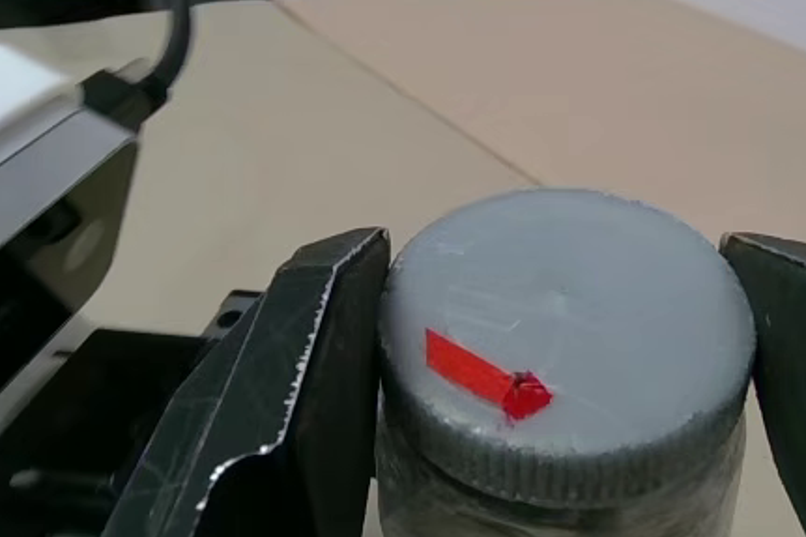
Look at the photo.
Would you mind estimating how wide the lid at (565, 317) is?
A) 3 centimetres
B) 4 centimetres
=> B
